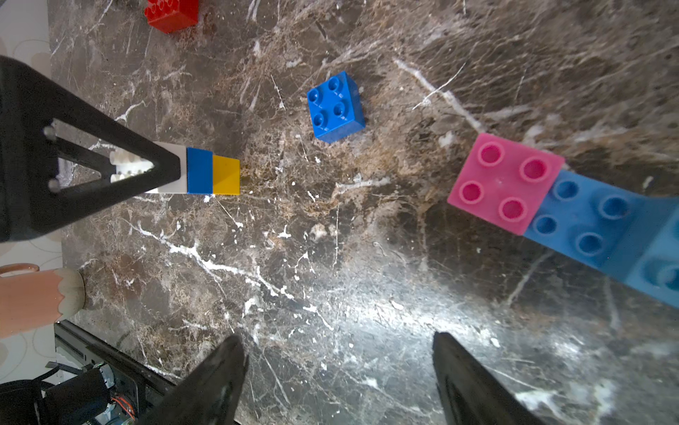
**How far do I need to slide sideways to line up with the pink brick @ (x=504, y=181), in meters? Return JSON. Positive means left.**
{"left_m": -0.069}

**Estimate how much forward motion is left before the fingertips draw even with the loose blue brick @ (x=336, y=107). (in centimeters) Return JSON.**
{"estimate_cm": 10.3}

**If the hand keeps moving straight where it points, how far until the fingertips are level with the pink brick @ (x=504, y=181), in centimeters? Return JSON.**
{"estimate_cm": 3.2}

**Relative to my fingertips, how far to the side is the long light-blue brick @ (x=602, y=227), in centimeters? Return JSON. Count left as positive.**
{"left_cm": -11.0}

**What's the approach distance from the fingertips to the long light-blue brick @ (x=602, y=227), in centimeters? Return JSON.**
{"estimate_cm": 2.4}

